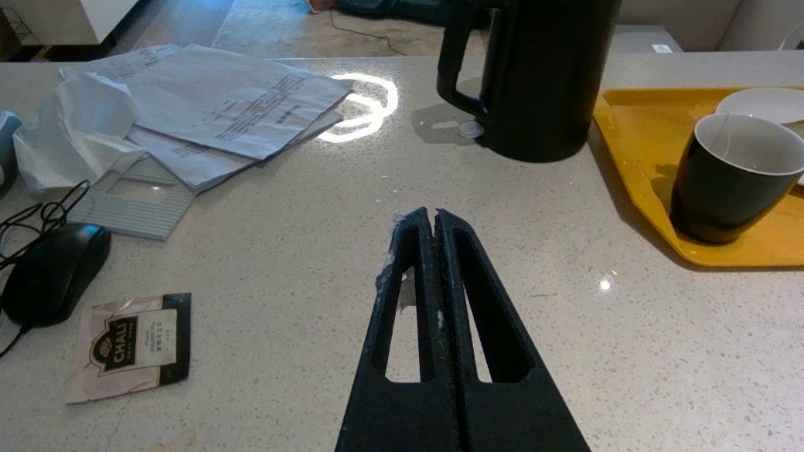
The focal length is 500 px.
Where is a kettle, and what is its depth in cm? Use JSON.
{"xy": [551, 3], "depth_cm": 45.3}
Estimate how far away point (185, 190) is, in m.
0.537
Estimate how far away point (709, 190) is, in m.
0.433
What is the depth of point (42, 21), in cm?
231.7
